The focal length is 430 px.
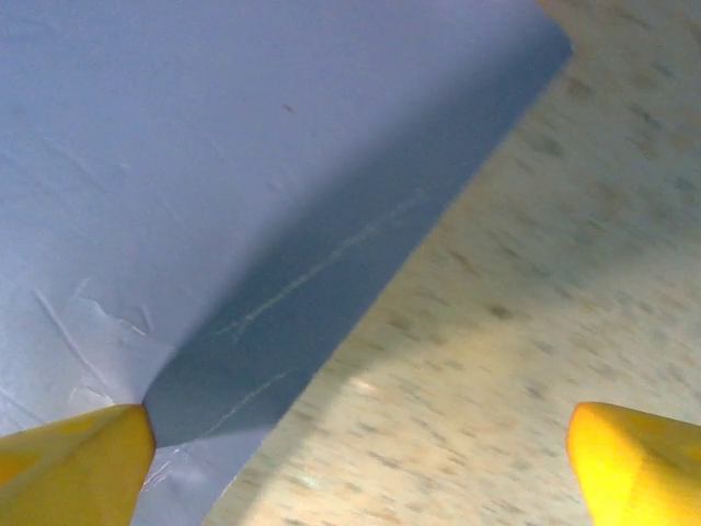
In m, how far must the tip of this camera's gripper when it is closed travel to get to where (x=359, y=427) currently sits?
0.010

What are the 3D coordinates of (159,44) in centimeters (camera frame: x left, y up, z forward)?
(3.5, 4.1, 7.7)

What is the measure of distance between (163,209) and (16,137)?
2.9cm

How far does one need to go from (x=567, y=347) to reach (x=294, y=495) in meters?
0.076

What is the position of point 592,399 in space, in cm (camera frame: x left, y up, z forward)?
(-6.0, -3.3, 10.6)

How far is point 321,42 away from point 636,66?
0.203ft

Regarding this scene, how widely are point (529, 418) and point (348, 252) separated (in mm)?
63

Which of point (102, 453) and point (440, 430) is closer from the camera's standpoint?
point (102, 453)

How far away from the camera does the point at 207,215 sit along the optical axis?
8.6cm

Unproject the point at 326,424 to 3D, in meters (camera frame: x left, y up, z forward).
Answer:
(0.006, -0.037, 0.101)

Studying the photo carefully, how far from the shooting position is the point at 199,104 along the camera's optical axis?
8.1cm

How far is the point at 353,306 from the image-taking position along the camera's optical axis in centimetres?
9.3

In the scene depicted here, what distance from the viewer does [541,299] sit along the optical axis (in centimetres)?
9.6

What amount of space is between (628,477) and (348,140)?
79 mm

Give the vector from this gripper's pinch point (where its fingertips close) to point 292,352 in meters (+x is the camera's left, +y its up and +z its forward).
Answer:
(0.014, 0.016, 0.001)

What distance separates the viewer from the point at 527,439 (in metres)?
0.108

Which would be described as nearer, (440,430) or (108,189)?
(108,189)

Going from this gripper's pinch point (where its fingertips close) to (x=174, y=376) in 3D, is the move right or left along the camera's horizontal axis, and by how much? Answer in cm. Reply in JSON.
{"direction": "left", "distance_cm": 4.0}

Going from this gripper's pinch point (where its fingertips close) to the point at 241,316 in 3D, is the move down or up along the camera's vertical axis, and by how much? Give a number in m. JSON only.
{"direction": "up", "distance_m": 0.024}

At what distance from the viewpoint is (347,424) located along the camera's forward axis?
0.101 meters

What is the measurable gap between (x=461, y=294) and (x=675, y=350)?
0.058 metres

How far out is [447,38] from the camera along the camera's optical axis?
3.11 inches

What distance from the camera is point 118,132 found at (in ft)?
0.266

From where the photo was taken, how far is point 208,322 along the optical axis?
3.59 inches
